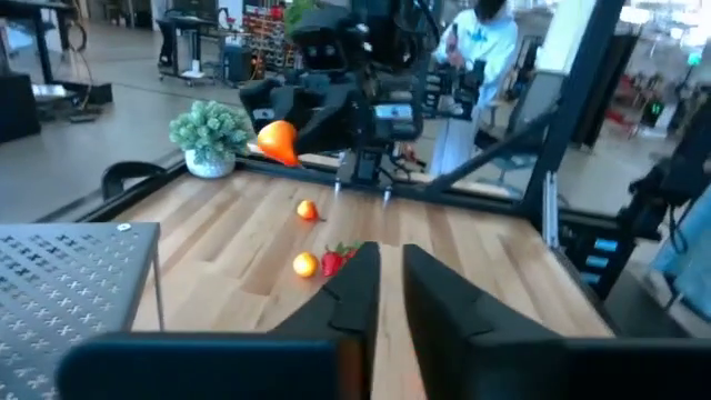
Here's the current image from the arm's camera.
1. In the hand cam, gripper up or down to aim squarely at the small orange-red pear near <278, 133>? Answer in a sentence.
To point right at the small orange-red pear near <278, 133>, the image-frame shift for the gripper is up.
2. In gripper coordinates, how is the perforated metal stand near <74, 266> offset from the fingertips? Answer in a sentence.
For the jaws to reach the perforated metal stand near <74, 266>, they need to travel 0.202m left, 0.067m down and 0.114m forward.
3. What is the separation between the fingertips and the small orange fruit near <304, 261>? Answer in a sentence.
The separation between the fingertips and the small orange fruit near <304, 261> measures 0.384m.
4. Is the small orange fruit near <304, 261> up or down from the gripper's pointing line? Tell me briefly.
Move down.
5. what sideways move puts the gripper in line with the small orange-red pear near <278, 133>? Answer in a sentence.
I need to move sideways to line up with the small orange-red pear near <278, 133>, and the move is 0.071m left.
